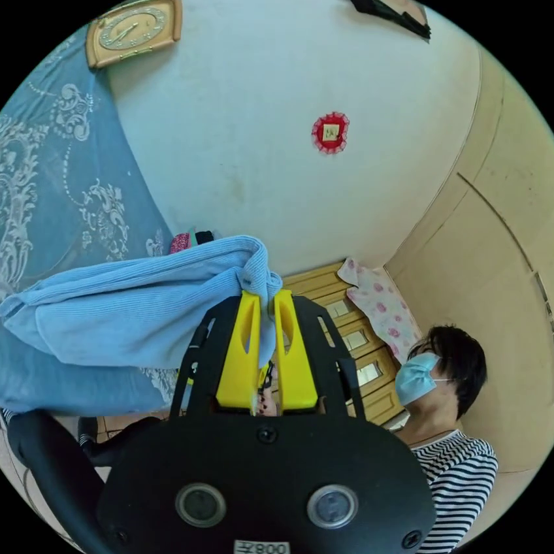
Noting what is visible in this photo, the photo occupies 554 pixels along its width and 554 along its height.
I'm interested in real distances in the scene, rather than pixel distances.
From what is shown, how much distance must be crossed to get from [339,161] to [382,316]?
83.79 inches

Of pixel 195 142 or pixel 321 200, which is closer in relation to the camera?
pixel 195 142

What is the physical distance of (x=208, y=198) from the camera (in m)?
1.422

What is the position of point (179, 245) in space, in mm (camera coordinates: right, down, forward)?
(-786, -273, 1352)

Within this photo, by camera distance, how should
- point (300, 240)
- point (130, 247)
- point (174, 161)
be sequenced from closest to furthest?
point (130, 247), point (174, 161), point (300, 240)

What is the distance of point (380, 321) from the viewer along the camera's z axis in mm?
2382

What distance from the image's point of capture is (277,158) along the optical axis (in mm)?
1336

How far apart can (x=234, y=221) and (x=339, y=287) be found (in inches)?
73.33

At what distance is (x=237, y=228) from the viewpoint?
1815 millimetres

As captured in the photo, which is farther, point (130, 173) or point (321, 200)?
point (321, 200)

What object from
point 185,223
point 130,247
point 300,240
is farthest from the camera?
point 300,240

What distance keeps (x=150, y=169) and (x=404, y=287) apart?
4.191 m

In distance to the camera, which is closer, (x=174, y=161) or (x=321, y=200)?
(x=174, y=161)

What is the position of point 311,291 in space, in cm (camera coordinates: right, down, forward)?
(51.7, 21.2, 271.7)

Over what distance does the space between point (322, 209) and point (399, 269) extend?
2.456m

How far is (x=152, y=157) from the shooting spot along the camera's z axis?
944 millimetres

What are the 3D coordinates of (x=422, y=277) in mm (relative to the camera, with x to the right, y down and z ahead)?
(2695, -51, 2794)

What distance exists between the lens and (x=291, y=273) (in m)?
2.881

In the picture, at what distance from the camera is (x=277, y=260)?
2.495m

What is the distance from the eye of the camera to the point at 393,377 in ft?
6.927

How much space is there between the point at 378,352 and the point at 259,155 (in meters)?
2.829

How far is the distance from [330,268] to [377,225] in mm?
1006

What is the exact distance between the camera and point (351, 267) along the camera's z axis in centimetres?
291.1
